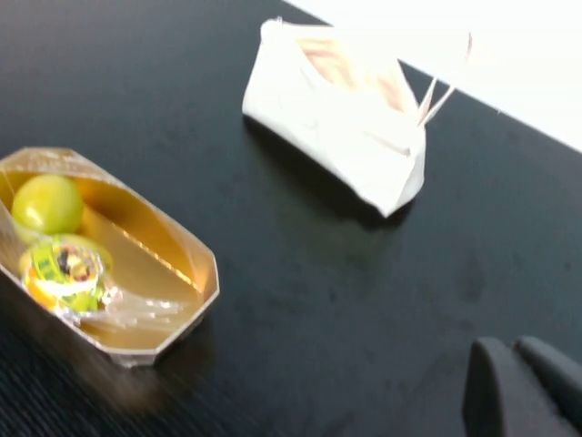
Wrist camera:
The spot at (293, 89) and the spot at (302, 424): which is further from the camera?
the spot at (293, 89)
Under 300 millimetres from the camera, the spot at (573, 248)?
no
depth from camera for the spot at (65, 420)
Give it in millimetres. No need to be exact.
348 millimetres
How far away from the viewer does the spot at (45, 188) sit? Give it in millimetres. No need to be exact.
409 millimetres
